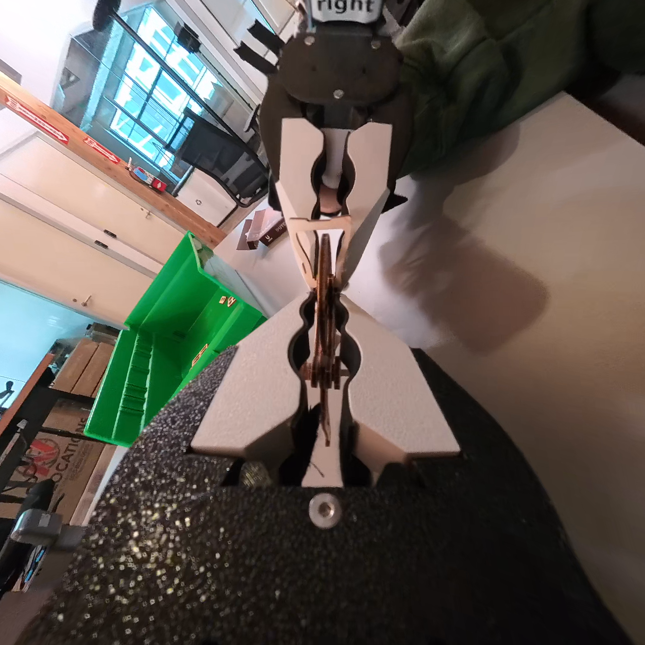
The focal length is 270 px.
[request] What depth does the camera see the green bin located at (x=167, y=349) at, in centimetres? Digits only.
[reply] 49.6
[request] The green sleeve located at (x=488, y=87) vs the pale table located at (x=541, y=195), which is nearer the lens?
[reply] pale table
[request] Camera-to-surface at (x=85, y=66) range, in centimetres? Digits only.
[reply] 391.2
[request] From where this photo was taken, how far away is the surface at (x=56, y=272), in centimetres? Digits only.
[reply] 331.6
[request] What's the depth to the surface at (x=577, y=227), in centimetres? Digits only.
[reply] 14.7
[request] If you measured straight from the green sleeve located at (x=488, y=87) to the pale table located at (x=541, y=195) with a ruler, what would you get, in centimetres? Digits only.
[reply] 9.6
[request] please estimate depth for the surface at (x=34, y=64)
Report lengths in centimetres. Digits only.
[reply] 331.6
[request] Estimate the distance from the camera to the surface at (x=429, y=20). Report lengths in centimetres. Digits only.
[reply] 20.3
